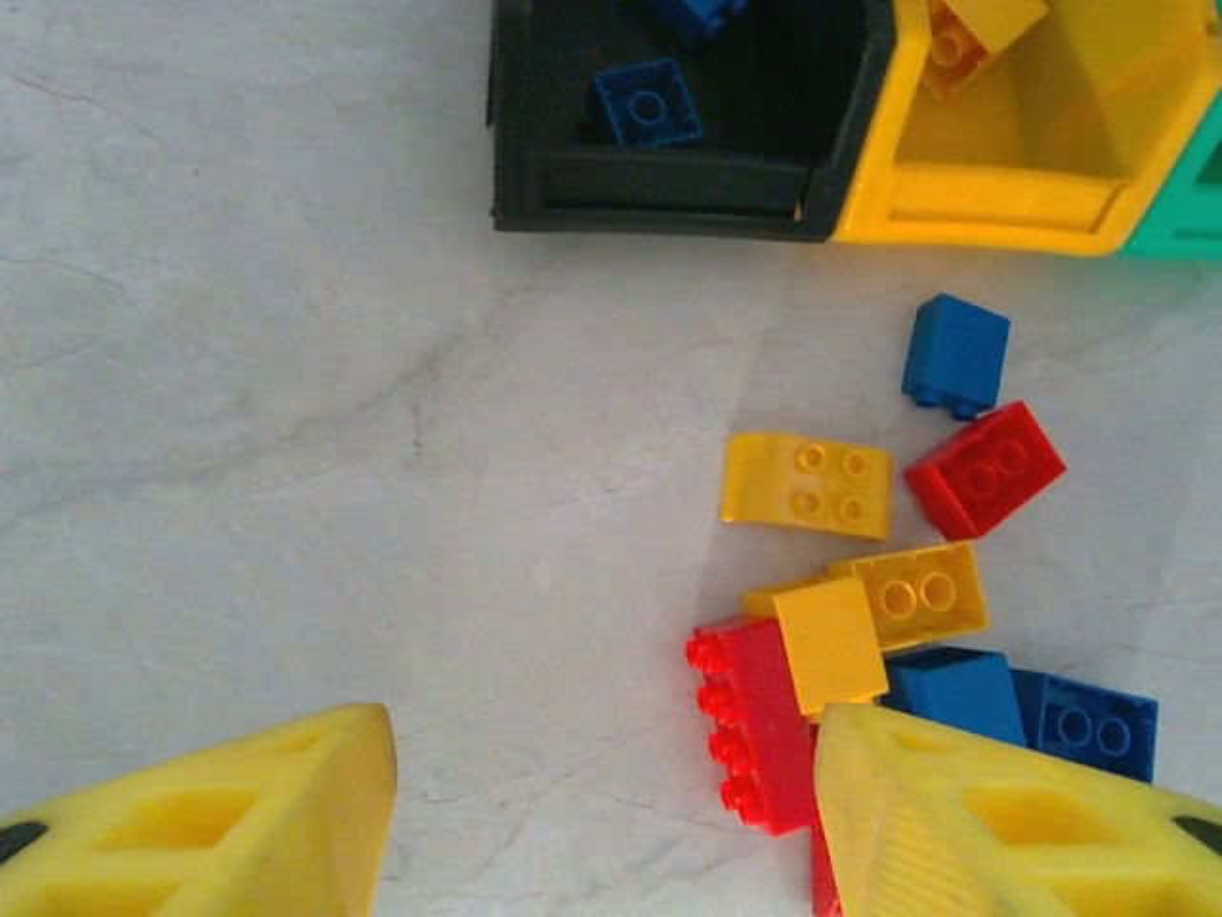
1. On a slide of this picture viewed from its printed side, which way from the blue lego located at 957,352 is the small blue brick located at 642,106, left or right?
Left.
2. If you number the objects in this photo along a horizontal line so that the blue lego located at 957,352 gets a larger number than the small blue brick located at 642,106, do you start counting from the right or left?
Left.
3. After spinning the image a full circle, would the yellow bin located at 1089,132 lie left or right of centre?
Right.
